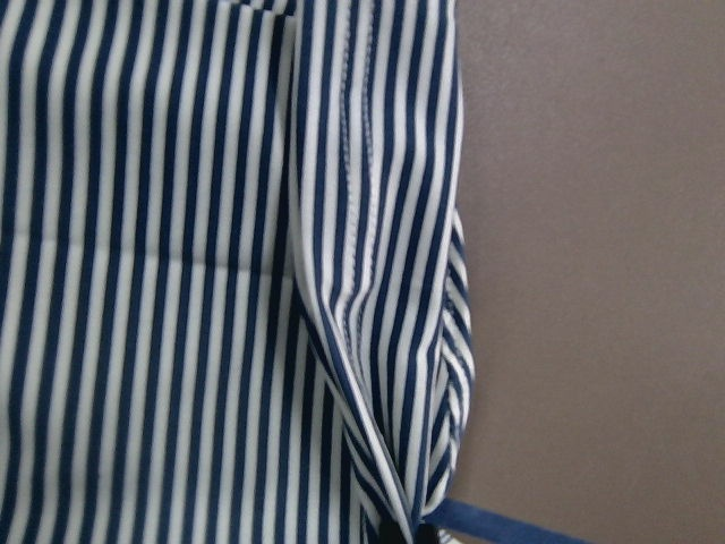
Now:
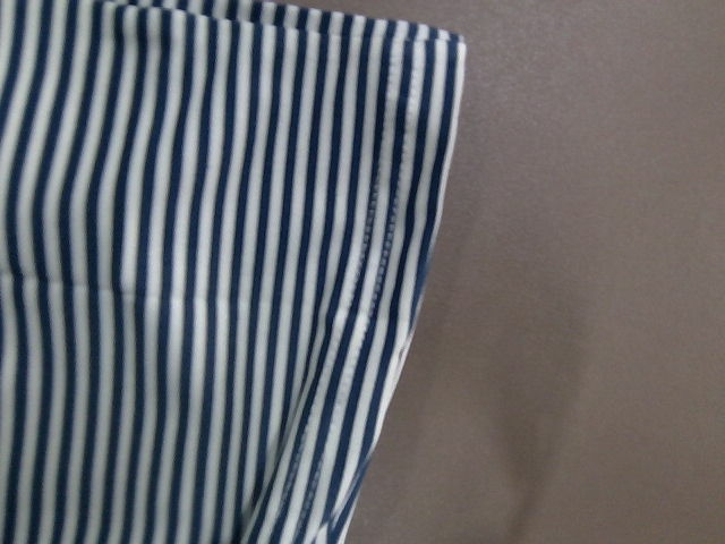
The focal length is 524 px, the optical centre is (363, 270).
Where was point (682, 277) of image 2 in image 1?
out of view
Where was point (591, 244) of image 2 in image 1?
out of view
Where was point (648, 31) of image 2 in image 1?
out of view
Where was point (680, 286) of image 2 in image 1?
out of view
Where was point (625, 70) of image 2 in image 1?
out of view
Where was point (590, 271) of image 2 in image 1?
out of view
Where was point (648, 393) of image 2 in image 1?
out of view
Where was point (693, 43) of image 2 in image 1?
out of view
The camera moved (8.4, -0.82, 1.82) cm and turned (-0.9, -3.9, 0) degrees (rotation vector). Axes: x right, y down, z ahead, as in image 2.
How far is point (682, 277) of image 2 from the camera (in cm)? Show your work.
In image 1: out of view, so can't triangulate
Depth by eye ≈ 17.3 cm
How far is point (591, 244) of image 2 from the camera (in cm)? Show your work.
In image 1: out of view, so can't triangulate
Depth by eye ≈ 16.7 cm
